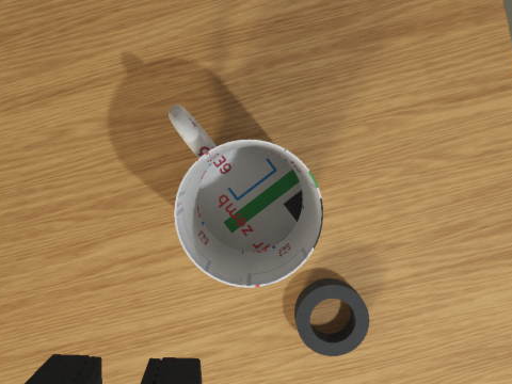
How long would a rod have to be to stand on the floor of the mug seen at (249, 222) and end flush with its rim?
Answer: 9.0 centimetres
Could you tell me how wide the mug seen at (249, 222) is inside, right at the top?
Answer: 7.9 centimetres
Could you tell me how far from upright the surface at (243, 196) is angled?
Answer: 90°
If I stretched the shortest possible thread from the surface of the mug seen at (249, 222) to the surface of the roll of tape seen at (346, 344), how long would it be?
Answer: 3.8 centimetres
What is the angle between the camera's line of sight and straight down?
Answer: 4°
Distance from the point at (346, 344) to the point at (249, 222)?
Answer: 11.0 centimetres
